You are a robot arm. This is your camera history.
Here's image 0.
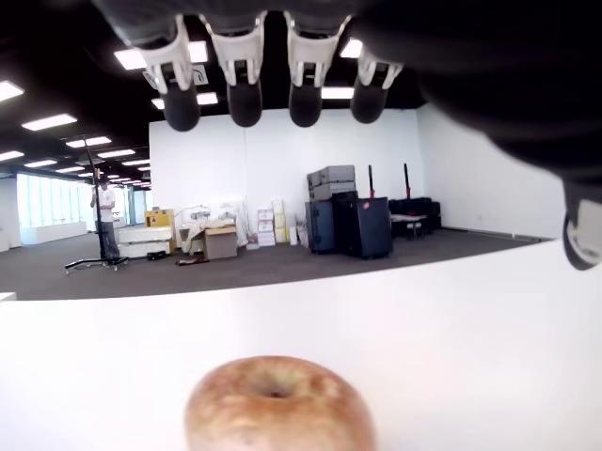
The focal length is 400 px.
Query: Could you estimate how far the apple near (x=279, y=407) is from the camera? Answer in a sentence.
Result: The camera is 12.9 cm from the apple near (x=279, y=407).
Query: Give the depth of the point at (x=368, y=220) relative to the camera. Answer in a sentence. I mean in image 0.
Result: That's 466.8 cm.
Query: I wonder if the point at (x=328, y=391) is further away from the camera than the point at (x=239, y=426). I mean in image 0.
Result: yes
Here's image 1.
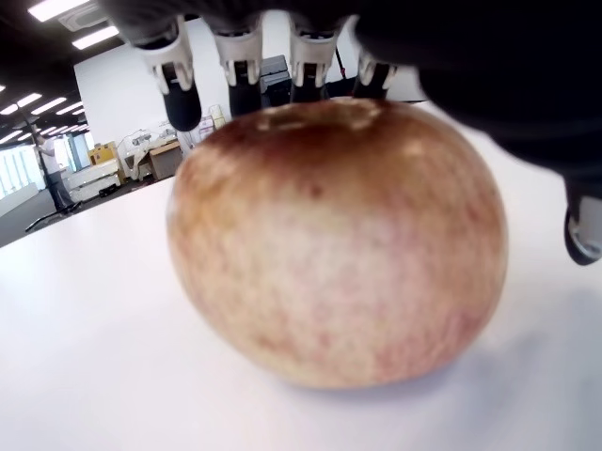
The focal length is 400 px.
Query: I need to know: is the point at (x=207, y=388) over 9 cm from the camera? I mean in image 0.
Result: yes
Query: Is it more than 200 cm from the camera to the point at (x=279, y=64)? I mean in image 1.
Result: yes
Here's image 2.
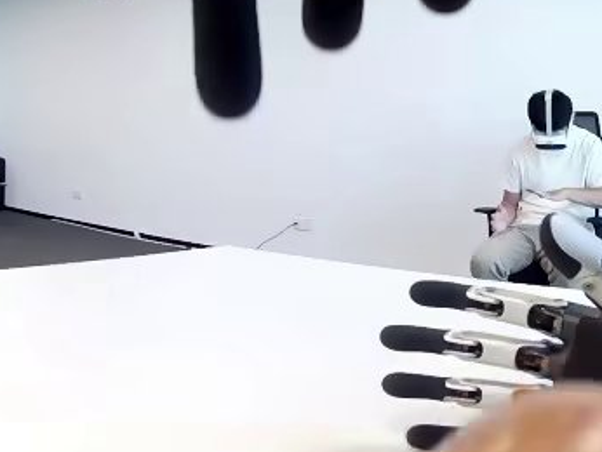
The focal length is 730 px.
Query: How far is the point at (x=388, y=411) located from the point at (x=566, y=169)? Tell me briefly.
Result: Roughly 220.9 cm.
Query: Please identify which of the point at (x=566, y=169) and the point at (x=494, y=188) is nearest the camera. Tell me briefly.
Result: The point at (x=566, y=169).
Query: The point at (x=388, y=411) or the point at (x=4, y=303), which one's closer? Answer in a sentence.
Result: The closer one is the point at (x=388, y=411).
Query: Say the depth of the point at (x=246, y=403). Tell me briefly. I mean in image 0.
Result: Approximately 13.0 cm.
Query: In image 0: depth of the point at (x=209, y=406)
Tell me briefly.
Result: Close to 13.2 cm.
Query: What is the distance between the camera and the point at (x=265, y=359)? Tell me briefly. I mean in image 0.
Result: Roughly 16.2 cm.
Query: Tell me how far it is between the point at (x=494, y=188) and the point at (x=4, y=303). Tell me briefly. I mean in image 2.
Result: About 328.1 cm.
